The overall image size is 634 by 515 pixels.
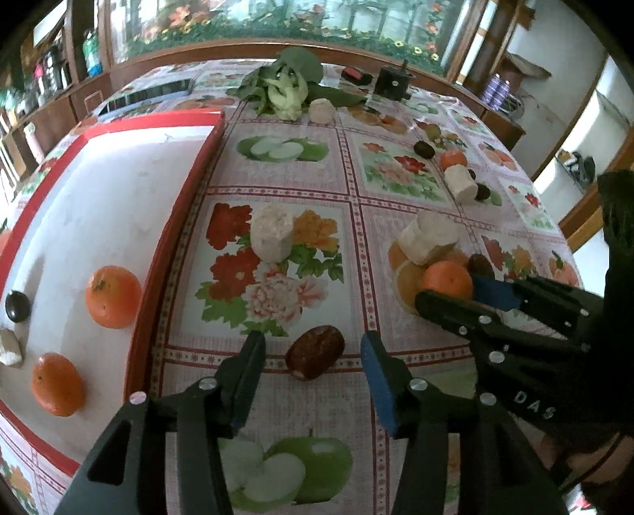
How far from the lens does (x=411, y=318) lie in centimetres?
14.3

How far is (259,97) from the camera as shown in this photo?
0.805 feet

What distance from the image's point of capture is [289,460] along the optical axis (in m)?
0.09

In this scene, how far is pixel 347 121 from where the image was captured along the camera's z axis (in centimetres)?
26.9

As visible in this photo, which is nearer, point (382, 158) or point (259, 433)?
point (259, 433)

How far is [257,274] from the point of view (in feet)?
0.46

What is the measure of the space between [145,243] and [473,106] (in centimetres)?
150.0

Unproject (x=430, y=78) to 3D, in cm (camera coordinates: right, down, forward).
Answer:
(58.3, -93.0, 91.6)

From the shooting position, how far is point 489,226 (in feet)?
0.71

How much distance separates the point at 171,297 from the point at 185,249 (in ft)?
0.11

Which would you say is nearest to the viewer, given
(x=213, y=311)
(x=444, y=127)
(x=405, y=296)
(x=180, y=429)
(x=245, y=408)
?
(x=180, y=429)

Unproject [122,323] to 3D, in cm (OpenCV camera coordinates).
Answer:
(-10.1, 3.3, 9.4)

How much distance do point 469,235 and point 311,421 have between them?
0.667 ft

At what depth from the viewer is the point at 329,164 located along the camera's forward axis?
0.21m

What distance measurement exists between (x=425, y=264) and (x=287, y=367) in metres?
0.12

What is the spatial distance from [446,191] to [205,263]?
0.23 meters

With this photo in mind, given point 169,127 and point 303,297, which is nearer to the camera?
point 303,297

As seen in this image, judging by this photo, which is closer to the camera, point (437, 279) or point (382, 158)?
point (437, 279)

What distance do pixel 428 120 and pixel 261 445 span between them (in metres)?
0.47

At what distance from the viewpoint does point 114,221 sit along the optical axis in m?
0.14

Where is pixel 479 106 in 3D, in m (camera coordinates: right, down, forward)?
(0.870, -0.831, 0.922)

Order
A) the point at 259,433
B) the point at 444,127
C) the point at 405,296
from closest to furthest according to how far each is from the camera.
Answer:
the point at 259,433 < the point at 405,296 < the point at 444,127

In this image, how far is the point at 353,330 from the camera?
0.435 feet
